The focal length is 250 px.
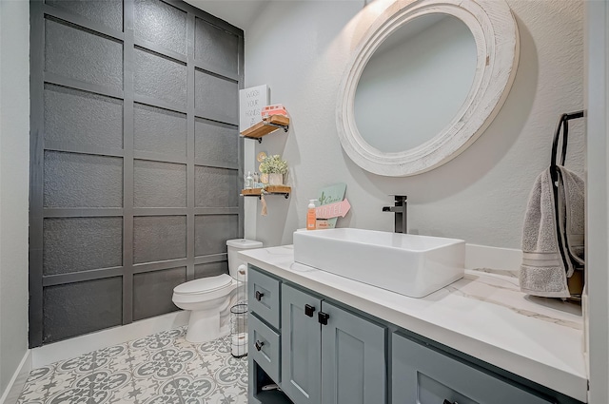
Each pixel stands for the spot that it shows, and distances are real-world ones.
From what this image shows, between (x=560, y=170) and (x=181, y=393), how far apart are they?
200 cm

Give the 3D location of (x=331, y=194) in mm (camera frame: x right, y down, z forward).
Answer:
(171, -48, 1568)

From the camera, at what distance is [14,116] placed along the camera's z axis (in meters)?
1.44

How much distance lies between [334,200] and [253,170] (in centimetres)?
118

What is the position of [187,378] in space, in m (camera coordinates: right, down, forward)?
(-0.73, 1.12, 1.57)

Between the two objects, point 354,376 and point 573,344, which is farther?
point 354,376

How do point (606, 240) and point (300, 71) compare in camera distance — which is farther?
point (300, 71)

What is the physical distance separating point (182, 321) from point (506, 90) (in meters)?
2.73

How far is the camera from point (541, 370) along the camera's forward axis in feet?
1.40

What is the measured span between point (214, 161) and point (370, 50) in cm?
170

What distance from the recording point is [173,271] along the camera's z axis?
2211 millimetres

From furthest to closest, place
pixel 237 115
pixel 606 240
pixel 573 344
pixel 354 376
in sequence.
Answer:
pixel 237 115 > pixel 354 376 > pixel 573 344 > pixel 606 240

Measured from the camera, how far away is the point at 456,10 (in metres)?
1.01

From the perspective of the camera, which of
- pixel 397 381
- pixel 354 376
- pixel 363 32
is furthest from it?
pixel 363 32

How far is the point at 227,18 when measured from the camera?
7.97 ft

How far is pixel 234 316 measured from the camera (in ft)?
6.97

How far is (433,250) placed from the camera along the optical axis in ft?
2.47

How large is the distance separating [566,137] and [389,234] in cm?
68

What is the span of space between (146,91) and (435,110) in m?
2.20

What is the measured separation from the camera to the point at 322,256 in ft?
3.30

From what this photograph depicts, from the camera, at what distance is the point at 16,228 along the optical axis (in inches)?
57.2

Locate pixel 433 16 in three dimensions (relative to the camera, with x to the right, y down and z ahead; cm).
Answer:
(56, -81, 108)
